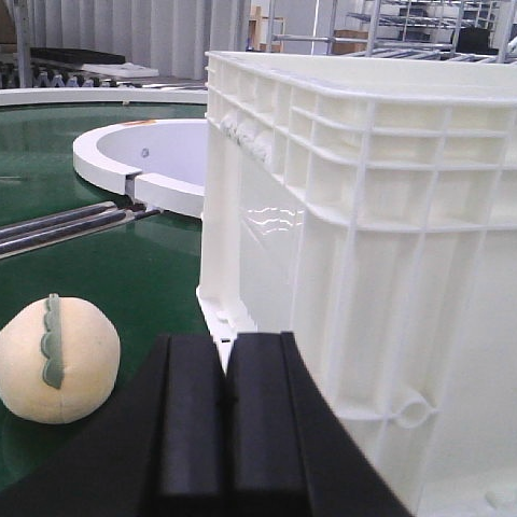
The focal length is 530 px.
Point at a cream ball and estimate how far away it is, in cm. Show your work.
Pixel: (56, 354)
Edge pixels: (56, 295), (56, 422)
Span in the image = 422 − 295 = 127 px
Actual span ≈ 7.6 cm
Distance = focal length × actual span / span in the image = 530 × 7.6 / 127 = 31.7 cm
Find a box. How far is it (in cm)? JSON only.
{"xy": [393, 204], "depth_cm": 21.4}
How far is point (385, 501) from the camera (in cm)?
6.5
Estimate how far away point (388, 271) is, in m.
0.224
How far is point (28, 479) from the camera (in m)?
0.068
